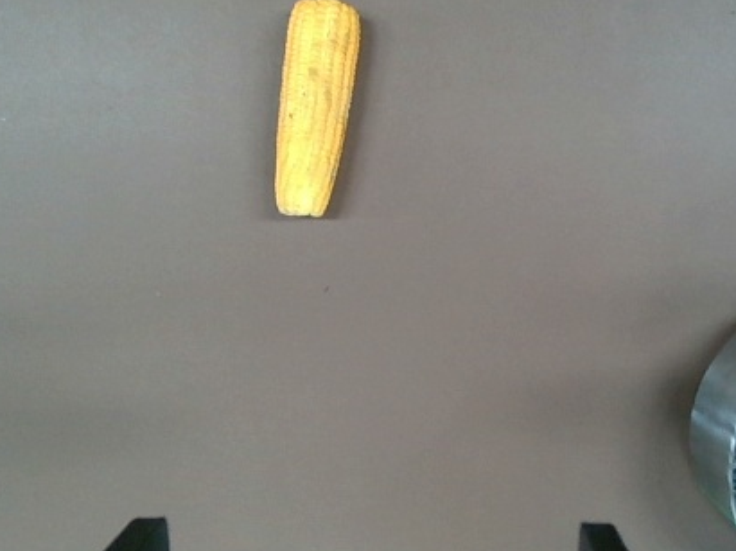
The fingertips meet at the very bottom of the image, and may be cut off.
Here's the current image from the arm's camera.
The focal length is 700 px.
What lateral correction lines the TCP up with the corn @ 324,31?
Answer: left: 6 cm
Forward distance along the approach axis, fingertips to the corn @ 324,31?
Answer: 34 cm
